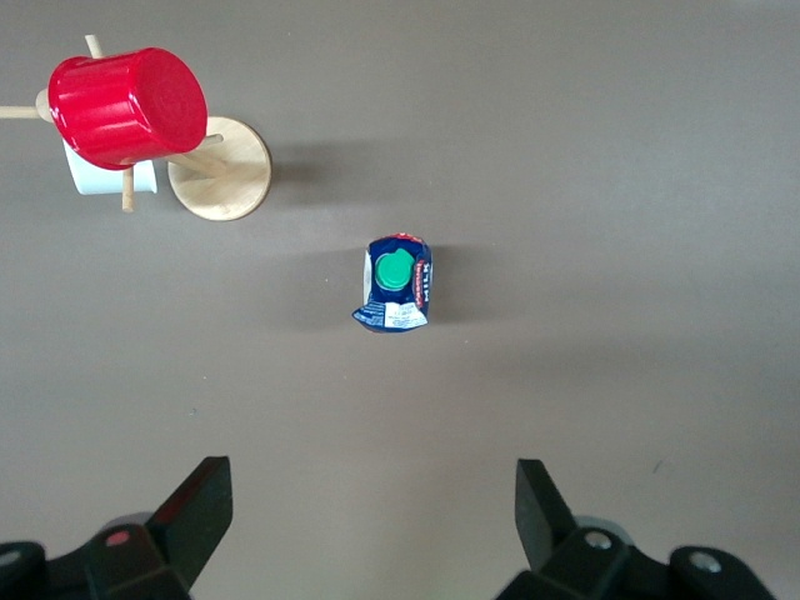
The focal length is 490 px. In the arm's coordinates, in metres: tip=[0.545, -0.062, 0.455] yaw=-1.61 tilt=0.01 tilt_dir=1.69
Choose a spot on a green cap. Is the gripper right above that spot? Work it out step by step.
Green cap: pixel (393, 268)
Where the gripper would land: (401, 321)
Gap right in the image ≈ -0.002 m
Gap up in the image ≈ 0.071 m
Image right, in the arm's axes = (cos(yaw), sin(yaw)) = (cos(-1.61), sin(-1.61)) = (-0.039, -0.999)
Image up, in the arm's axes = (-sin(yaw), cos(yaw)) = (0.999, -0.039)
Move = gap right × image right + gap up × image up = -0.002 × (-0.039, -0.999) + 0.071 × (0.999, -0.039) = (0.071, -0.001) m
Goal = tip + move = (0.545, -0.062) + (0.071, -0.001) = (0.616, -0.063) m
Length of the move = √(0.071² + (-0.001)²) = 0.071 m
Lined up (within 0.02 m)? 0.071 ≥ 0.02, so no
